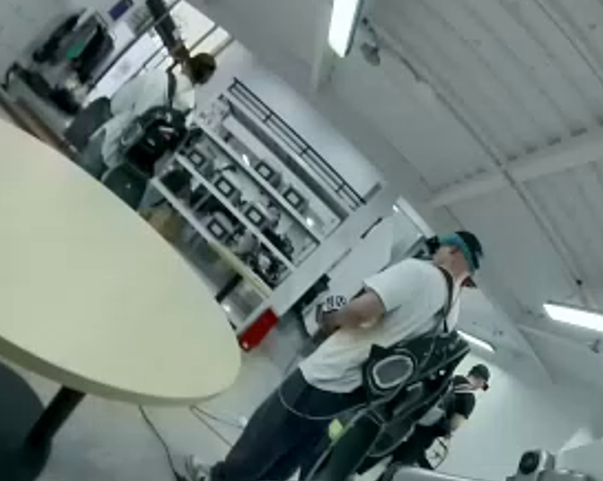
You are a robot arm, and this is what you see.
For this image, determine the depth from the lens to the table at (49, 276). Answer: 18 in.
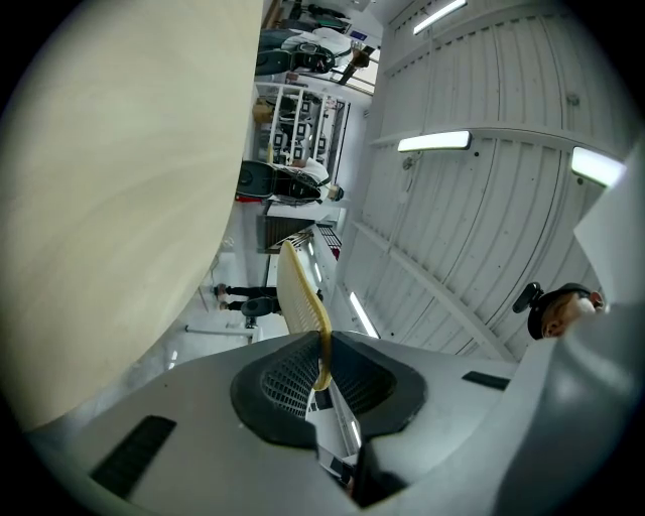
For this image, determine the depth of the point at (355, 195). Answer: 146 in.
